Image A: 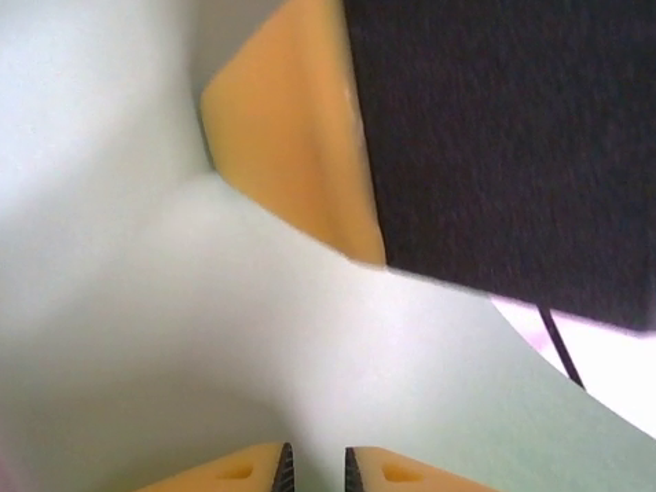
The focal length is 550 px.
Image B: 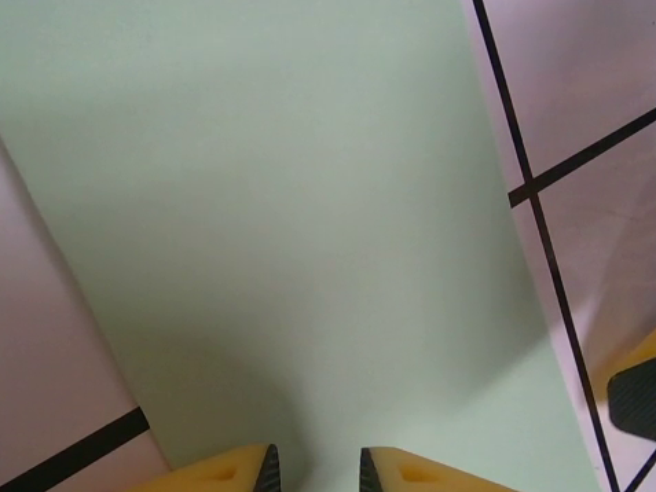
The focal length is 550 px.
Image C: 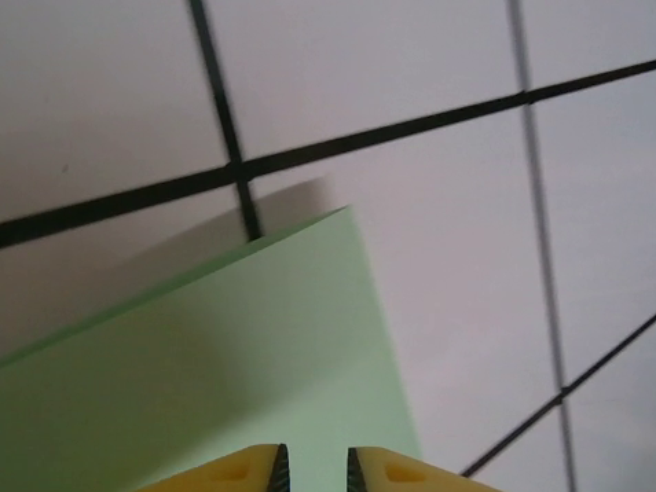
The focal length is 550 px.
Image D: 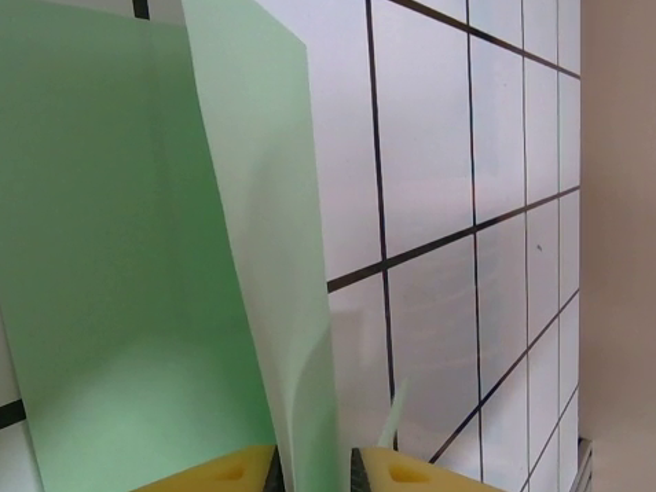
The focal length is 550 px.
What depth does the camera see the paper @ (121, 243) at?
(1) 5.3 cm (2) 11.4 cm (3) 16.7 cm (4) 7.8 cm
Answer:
2
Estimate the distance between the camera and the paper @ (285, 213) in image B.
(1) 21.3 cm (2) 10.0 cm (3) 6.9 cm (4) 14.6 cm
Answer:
2
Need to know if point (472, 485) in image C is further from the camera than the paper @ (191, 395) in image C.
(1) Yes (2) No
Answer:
2
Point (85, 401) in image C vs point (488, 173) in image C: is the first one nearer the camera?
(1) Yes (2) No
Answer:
1
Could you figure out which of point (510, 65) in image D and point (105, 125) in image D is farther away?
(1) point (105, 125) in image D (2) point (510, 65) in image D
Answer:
2
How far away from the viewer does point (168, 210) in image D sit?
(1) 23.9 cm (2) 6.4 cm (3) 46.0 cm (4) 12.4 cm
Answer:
4
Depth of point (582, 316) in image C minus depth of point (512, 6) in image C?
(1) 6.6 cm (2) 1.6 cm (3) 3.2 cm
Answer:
3
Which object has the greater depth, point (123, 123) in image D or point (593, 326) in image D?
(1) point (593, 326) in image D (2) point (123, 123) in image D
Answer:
1
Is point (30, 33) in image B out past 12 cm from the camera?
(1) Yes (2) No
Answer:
2
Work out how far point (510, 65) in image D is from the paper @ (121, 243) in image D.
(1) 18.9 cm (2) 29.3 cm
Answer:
2
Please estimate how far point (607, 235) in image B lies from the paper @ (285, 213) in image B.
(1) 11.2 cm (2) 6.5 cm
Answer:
1
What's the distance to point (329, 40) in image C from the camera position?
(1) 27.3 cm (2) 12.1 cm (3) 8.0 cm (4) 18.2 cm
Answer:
2
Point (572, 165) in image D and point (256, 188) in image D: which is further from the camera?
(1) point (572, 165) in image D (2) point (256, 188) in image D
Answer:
1
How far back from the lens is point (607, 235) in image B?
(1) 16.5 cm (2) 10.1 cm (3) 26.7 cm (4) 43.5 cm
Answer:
1
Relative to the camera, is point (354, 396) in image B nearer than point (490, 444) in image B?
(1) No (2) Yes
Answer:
2
